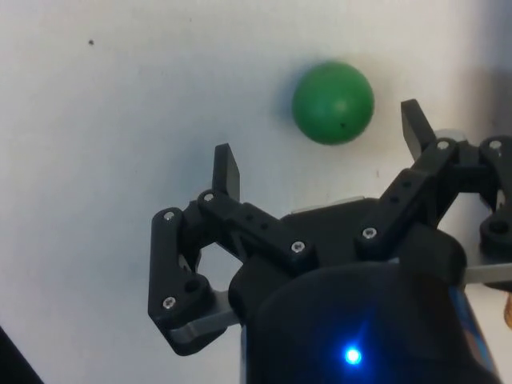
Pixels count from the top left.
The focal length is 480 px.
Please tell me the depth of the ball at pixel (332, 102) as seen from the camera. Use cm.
24.5
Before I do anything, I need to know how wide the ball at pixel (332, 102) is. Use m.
0.043
